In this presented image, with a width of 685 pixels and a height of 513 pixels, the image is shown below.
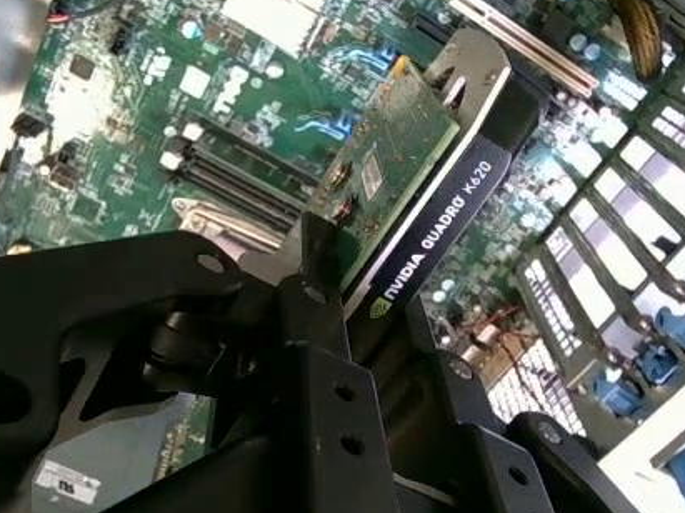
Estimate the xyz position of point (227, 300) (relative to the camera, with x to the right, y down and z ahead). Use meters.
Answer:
(-0.019, 0.007, 0.108)

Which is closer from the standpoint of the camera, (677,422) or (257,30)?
(677,422)

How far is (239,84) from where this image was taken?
0.343m

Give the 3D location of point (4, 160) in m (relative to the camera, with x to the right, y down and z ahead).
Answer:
(-0.184, -0.052, 0.354)

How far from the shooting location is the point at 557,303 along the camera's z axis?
0.341 m

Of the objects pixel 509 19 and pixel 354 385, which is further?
pixel 509 19

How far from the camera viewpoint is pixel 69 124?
350 millimetres

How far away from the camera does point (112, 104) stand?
13.62 inches

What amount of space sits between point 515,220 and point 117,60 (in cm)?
23.2

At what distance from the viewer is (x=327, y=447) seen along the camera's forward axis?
7.7cm

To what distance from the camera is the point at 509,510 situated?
0.080m

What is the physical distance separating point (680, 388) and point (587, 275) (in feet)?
0.292

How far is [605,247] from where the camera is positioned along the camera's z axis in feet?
1.090

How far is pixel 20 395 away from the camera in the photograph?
0.068 meters

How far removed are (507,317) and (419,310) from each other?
0.273 meters

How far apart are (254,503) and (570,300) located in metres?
0.288

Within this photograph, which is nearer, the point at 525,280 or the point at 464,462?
the point at 464,462
